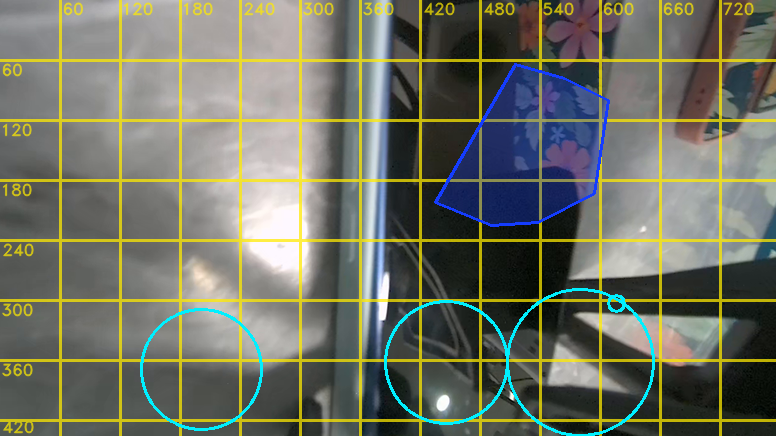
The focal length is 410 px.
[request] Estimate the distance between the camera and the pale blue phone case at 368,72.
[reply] approx. 2.8 in
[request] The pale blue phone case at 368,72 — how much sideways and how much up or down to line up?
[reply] right by 0.1 in, then up by 2.9 in
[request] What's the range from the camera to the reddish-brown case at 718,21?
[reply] approx. 6.8 in
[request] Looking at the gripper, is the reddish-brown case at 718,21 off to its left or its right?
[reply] right
